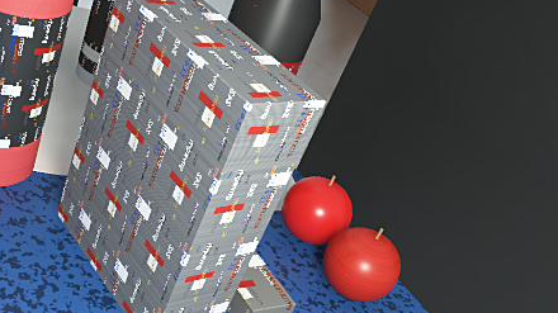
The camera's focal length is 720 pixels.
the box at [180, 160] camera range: 45.6 centimetres
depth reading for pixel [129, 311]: 51.3 centimetres
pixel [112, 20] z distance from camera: 50.0 centimetres
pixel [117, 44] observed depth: 49.8 centimetres
